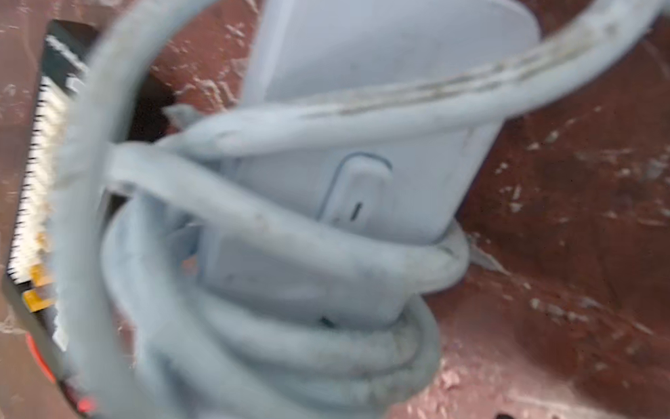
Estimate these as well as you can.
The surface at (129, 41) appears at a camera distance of 6.6cm.
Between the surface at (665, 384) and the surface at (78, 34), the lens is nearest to the surface at (665, 384).
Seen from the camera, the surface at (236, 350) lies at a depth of 8.0cm.
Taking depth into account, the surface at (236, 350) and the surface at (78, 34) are 16.0cm apart.
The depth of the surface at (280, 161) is 7.3cm.
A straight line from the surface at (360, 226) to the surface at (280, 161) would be 2.0cm long.
